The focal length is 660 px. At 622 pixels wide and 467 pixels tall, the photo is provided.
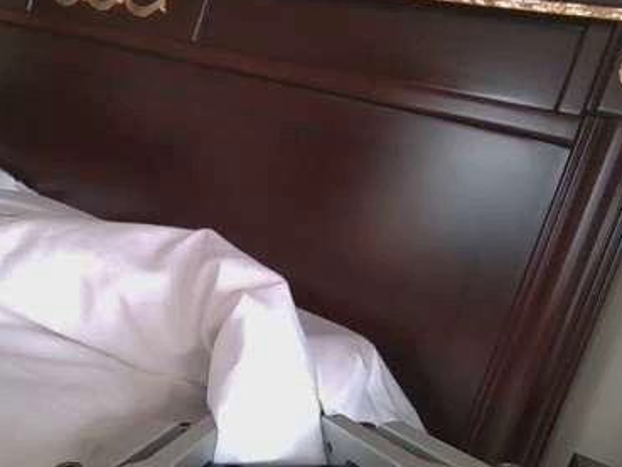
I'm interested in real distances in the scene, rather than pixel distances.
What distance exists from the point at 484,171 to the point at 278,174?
0.298 m

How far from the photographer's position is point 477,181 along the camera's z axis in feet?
2.746

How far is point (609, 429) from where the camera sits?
31.02 inches

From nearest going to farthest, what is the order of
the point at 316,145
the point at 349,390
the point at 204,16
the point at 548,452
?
the point at 349,390
the point at 548,452
the point at 316,145
the point at 204,16

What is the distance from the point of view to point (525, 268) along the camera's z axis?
31.06 inches

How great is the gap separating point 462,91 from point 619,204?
9.13 inches

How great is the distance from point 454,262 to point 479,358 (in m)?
0.120

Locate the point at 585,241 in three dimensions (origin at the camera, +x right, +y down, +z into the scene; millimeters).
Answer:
(294, 10, 750)

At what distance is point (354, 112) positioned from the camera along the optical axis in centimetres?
93.1

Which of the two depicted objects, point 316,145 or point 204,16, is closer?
point 316,145

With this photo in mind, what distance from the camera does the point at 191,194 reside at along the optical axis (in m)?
1.065

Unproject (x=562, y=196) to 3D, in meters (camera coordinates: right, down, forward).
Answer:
(0.276, -0.040, 0.771)

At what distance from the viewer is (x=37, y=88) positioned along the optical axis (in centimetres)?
128.6

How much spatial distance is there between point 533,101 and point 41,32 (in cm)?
97.1

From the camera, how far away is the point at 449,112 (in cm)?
86.3

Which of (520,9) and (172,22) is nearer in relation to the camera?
(520,9)

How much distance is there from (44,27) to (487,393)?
1.071 m

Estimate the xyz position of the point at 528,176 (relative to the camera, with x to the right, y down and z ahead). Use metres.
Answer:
(0.251, -0.066, 0.807)

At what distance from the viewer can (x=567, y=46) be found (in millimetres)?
795

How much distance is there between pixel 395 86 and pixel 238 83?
0.263 metres

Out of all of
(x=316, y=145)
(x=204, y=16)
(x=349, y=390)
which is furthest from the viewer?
(x=204, y=16)

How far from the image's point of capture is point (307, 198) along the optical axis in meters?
0.957

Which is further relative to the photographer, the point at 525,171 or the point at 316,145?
the point at 316,145
